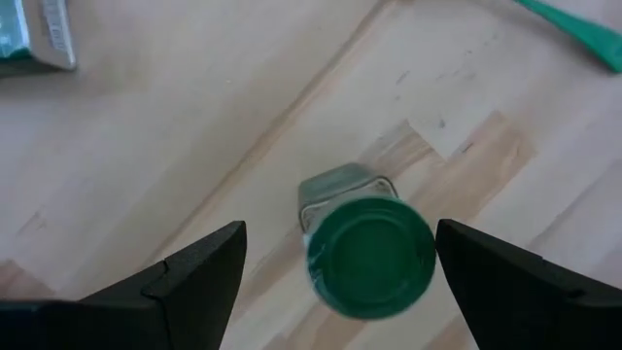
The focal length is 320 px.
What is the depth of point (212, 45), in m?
0.194
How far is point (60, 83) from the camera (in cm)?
19.3
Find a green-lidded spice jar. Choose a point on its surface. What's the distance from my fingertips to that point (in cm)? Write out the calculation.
Where the fingertips would meet: pixel (343, 233), depth ≈ 11.0 cm
Green-lidded spice jar: pixel (367, 255), depth ≈ 10.4 cm
Ahead = object depth - fingertip depth = 10.4 - 11.0 = -0.6 cm
Right of the fingertips ≈ 0.8 cm
Down from the fingertips ≈ 0.7 cm
Total distance = √(ahead² + right² + down²) = √((-0.6)² + 0.8² + 0.7²) = 1.2 cm
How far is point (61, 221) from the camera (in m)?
0.204
